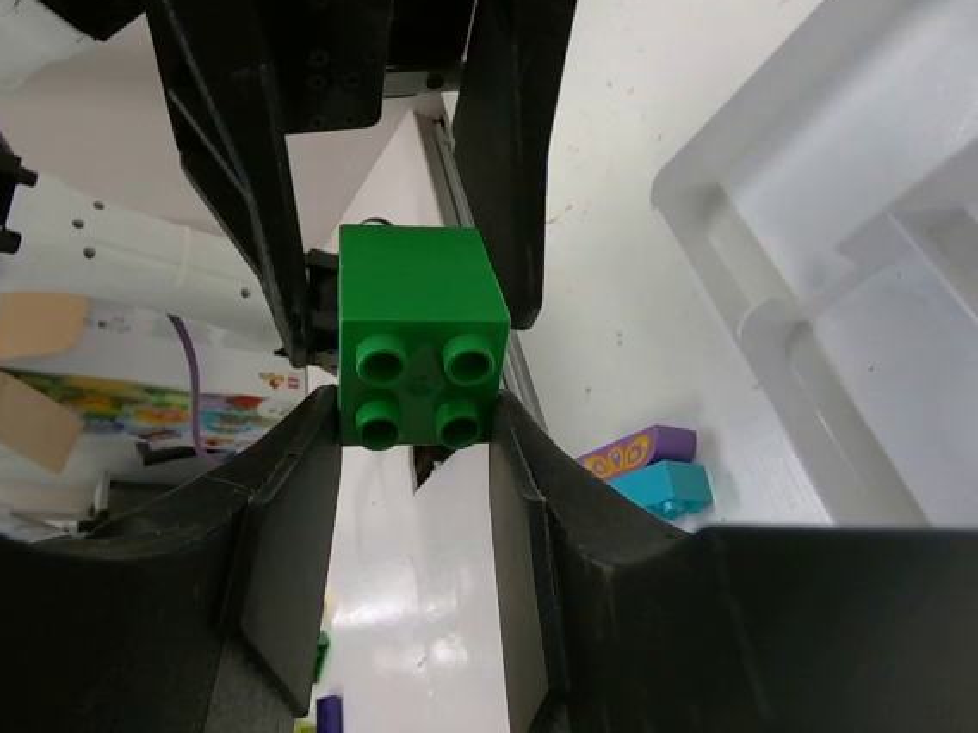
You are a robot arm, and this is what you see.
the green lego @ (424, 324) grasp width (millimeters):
30
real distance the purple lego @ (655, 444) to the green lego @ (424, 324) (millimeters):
261
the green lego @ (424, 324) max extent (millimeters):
47
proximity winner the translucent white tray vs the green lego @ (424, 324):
green lego
